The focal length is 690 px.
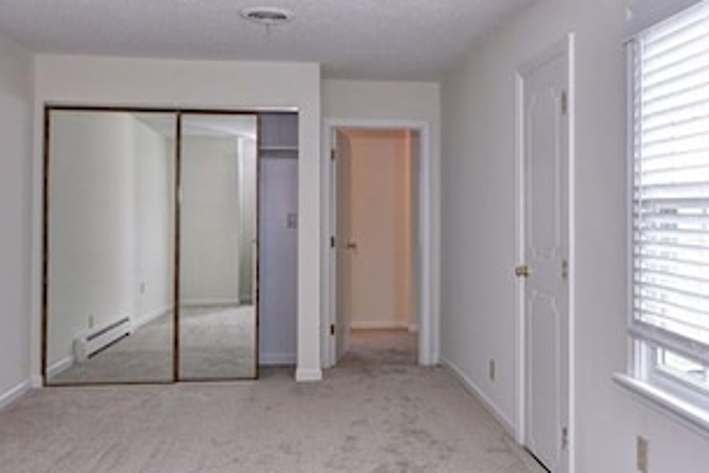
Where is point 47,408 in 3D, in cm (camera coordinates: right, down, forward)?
(-196, 111, 452)

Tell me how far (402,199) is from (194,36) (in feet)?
12.5

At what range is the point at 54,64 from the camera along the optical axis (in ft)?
16.4

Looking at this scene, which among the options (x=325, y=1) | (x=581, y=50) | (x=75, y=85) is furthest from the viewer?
(x=75, y=85)

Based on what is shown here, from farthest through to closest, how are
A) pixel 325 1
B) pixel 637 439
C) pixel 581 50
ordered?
pixel 325 1, pixel 581 50, pixel 637 439

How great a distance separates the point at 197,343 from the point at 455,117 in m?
2.63

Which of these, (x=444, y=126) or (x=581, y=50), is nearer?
(x=581, y=50)

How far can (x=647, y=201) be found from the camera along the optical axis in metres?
2.30

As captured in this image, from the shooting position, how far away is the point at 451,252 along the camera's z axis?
546 centimetres

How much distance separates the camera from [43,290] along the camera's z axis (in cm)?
507

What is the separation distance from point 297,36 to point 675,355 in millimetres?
2970

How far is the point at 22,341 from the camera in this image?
485cm

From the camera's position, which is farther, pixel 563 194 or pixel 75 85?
pixel 75 85

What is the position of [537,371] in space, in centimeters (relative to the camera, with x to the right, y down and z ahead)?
(95, 70, 349)

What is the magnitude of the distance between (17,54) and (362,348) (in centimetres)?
379

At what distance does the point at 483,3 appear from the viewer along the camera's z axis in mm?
3586

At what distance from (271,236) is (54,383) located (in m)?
1.90

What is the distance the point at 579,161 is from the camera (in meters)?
2.91

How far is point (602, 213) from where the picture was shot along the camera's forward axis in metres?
2.67

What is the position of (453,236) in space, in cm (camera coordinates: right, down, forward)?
(79, 0, 537)

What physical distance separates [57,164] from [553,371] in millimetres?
3778

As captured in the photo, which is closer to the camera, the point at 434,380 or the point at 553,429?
the point at 553,429

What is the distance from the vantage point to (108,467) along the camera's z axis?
3437 mm
